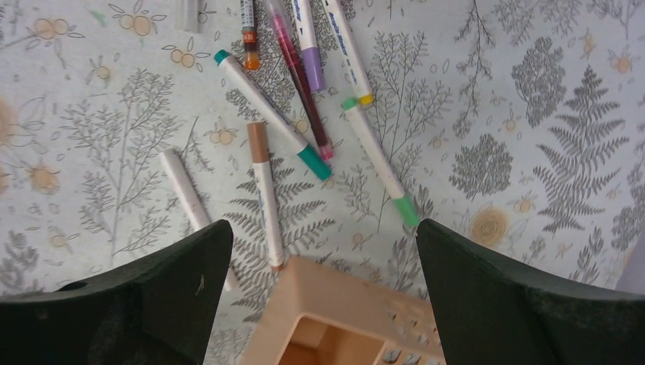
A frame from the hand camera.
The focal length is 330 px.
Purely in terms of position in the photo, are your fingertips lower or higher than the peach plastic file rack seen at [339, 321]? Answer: Higher
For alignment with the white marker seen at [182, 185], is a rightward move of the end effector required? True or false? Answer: False
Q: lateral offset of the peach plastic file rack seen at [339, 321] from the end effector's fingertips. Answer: Right by 0.010 meters
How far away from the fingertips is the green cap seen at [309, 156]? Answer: 0.118 meters
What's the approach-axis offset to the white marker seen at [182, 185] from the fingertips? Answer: 0.077 meters
